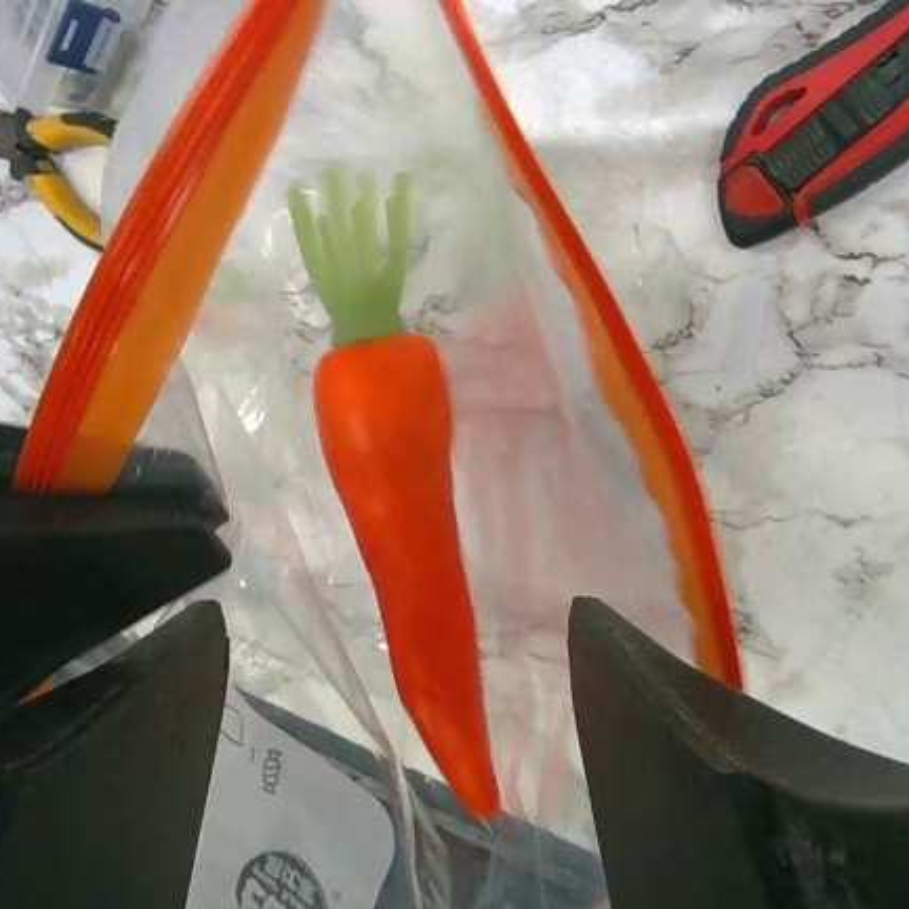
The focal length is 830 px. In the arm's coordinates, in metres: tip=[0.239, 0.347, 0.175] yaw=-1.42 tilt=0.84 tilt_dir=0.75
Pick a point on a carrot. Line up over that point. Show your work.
Carrot: at (426, 632)
Spot straight below the gripper: (660, 480)
Gap right in the image ≈ -0.009 m
Gap up in the image ≈ -0.012 m
Image right, in the arm's axes = (cos(yaw), sin(yaw)) = (cos(-1.42), sin(-1.42)) = (0.150, -0.989)
Image up, in the arm's axes = (-sin(yaw), cos(yaw)) = (0.989, 0.150)
Move = gap right × image right + gap up × image up = -0.009 × (0.150, -0.989) + (-0.012) × (0.989, 0.150) = (-0.013, 0.007) m
Target = tip + move = (0.239, 0.347) + (-0.013, 0.007) = (0.226, 0.354) m
Distance to move = √((-0.013)² + 0.007²) = 0.015 m
Lined up already (within 0.02 m)? 0.015 < 0.02, so yes
